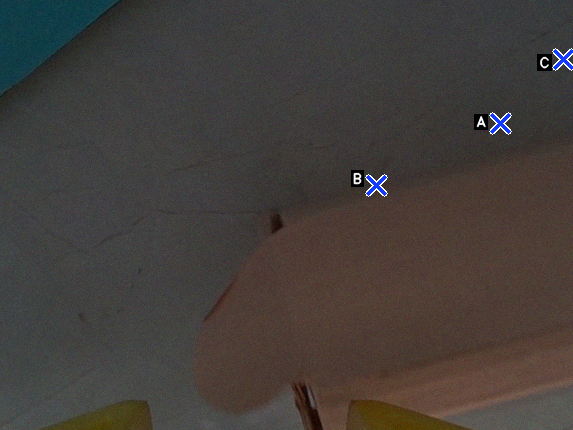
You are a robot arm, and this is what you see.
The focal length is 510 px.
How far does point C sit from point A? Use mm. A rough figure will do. I'd say 33mm.
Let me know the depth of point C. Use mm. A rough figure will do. Approximately 208mm.
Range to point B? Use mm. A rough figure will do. Maybe 209mm.
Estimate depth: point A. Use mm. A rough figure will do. It's roughly 209mm from the lens.
